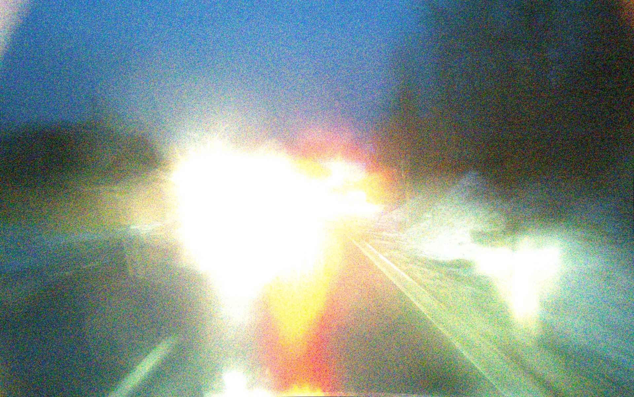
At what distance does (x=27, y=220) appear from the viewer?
1817 cm

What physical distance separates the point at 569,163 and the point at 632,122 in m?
1.92

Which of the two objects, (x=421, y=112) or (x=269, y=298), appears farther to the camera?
(x=421, y=112)

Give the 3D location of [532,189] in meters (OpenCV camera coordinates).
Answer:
(6.04, -0.17, 15.33)

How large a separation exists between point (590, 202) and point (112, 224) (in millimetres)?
17341

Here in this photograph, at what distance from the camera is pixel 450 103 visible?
24.0 metres

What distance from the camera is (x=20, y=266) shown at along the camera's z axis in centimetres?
1392

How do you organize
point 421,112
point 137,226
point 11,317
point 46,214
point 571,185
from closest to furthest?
point 11,317
point 571,185
point 46,214
point 137,226
point 421,112

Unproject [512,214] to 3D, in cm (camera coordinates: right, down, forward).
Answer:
(536, 51, 1500)

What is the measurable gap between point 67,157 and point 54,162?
3.21 ft

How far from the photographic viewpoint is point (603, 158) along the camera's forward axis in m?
12.7

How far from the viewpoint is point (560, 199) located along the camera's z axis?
12879mm

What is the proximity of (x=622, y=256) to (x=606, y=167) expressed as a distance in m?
4.16

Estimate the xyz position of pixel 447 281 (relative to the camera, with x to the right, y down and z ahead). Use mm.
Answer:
(2115, 1385, 8996)

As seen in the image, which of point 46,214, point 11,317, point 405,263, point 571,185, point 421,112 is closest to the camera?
point 11,317

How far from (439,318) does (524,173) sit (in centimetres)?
1127

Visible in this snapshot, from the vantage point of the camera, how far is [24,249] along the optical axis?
1709 cm

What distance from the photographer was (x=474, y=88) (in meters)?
21.5

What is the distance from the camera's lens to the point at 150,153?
4389 cm

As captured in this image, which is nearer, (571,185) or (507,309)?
(507,309)

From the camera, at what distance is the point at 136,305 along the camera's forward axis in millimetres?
7322

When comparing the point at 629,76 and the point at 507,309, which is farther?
the point at 629,76

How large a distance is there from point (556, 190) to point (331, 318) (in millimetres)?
9398
